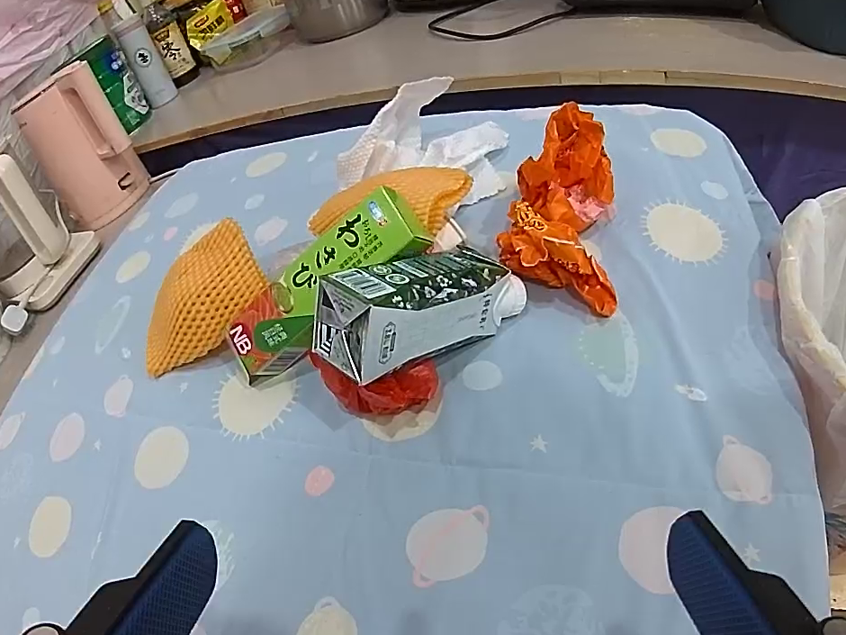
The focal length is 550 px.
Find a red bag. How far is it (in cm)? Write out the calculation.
Location: (382, 390)
Edges: (325, 383), (439, 390)
Span in the image = √((439 − 325)² + (390 − 383)²) = 114 px
Physical span ≈ 6.6 cm
Depth = focal length × physical span / span in the image = 550 × 6.6 / 114 = 31.8 cm
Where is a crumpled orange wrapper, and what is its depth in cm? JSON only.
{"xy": [558, 234], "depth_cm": 33.9}
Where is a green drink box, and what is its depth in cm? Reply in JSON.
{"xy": [346, 250], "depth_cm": 31.7}
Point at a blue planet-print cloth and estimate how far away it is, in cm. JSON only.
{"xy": [400, 521], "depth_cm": 28.6}
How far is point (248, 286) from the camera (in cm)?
36.1
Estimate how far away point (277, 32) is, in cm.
86.1
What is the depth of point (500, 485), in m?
0.29
